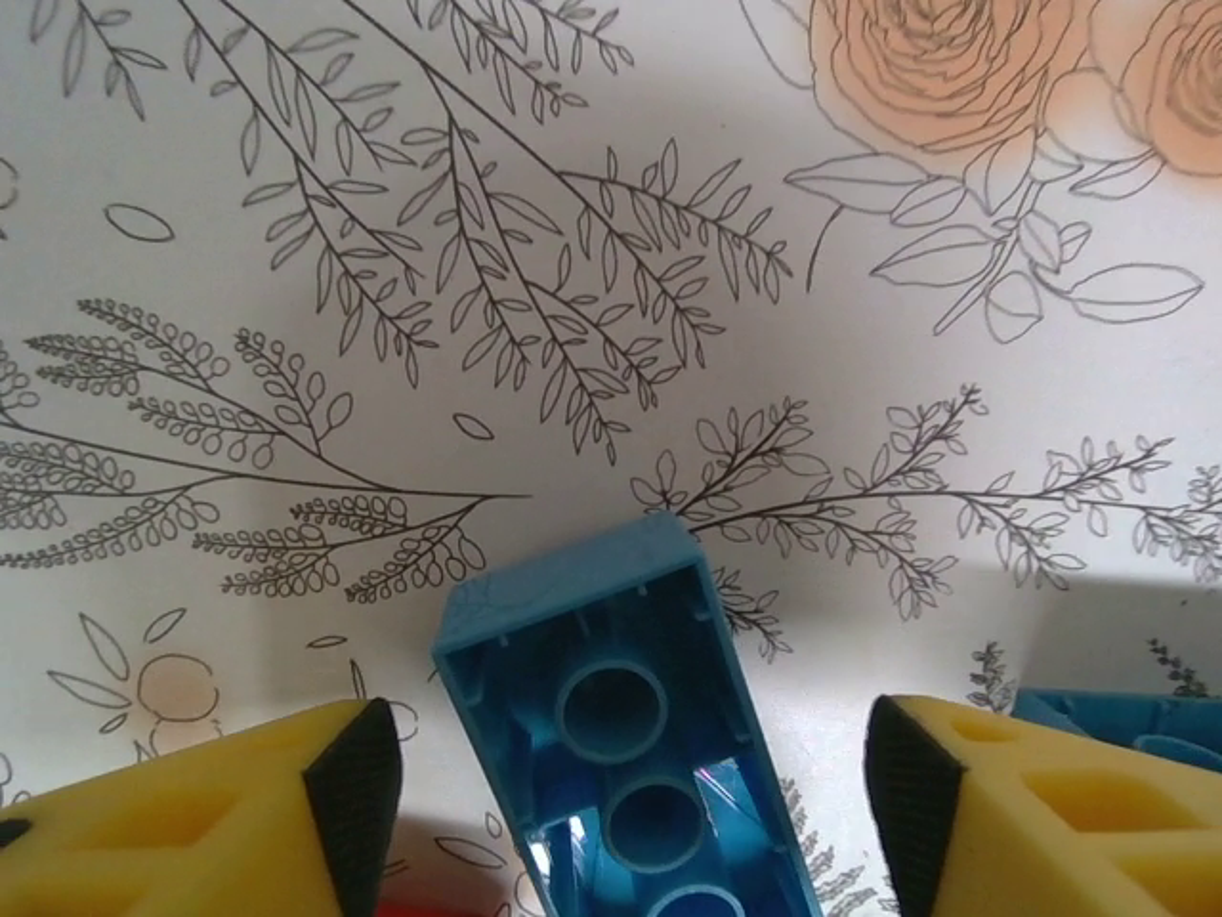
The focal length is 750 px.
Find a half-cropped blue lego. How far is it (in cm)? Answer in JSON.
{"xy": [611, 677], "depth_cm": 9.2}
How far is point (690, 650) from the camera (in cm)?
9.2
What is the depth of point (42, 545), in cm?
9.6
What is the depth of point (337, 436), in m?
0.098
